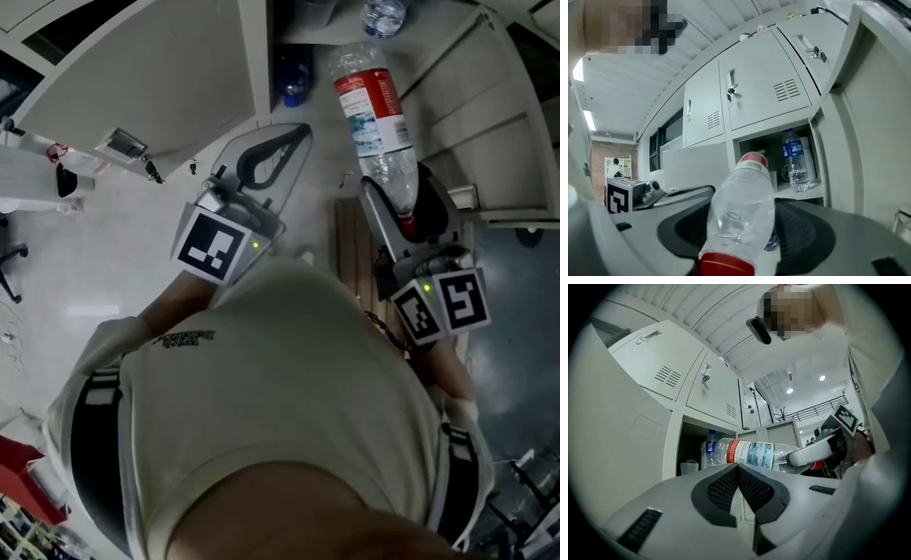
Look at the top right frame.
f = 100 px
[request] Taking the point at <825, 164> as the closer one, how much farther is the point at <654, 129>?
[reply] 264.3 cm.
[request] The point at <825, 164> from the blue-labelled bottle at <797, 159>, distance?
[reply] 10.3 cm.
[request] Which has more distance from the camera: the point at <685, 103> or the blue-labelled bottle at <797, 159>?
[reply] The point at <685, 103>.
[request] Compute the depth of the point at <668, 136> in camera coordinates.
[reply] 257.5 cm.
